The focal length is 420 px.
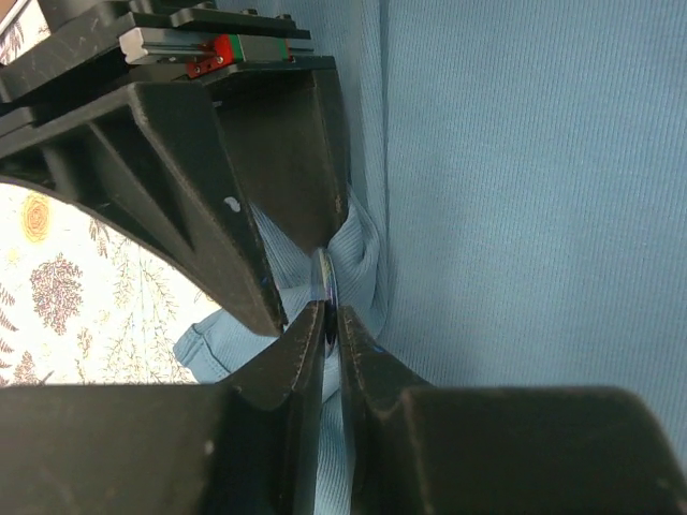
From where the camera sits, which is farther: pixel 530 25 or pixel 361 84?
pixel 361 84

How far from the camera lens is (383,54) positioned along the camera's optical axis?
19.1 centimetres

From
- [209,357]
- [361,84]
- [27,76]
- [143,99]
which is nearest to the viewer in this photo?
[143,99]

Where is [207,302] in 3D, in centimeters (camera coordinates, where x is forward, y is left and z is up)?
(24.0, 7.3, -2.3)

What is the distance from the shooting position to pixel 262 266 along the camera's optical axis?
128mm

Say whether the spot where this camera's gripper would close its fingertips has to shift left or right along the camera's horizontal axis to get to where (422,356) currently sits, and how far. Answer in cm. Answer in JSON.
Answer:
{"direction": "right", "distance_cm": 3.9}

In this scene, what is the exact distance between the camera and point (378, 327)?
0.610 feet

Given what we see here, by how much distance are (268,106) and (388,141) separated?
0.188 ft

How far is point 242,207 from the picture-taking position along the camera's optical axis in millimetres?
122

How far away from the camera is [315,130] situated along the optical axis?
0.502ft

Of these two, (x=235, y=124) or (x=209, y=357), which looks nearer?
(x=235, y=124)

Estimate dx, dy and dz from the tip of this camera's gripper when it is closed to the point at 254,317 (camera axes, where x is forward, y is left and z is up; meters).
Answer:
(-0.017, 0.024, 0.001)

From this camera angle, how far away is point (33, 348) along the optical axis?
12.37 inches

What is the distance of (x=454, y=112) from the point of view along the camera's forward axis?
6.96 inches

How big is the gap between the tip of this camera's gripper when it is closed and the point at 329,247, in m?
0.028

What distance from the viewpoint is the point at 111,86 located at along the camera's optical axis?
136mm

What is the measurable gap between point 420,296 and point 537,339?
0.049 metres

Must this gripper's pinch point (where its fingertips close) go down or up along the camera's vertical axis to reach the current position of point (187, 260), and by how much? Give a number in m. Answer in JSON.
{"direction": "up", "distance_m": 0.018}

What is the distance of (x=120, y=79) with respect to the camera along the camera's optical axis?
0.443 ft

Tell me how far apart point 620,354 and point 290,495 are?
0.138 meters

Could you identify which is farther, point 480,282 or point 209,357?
point 209,357

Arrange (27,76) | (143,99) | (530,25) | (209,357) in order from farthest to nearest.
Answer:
(209,357) > (530,25) > (27,76) > (143,99)

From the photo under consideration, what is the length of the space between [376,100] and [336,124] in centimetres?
4.1

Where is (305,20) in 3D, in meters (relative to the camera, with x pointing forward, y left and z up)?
(0.209, 0.015, 0.120)

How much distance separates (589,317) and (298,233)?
0.115 meters

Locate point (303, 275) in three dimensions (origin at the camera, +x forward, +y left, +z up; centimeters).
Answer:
(19.2, 1.4, -0.6)

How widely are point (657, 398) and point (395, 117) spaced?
148mm
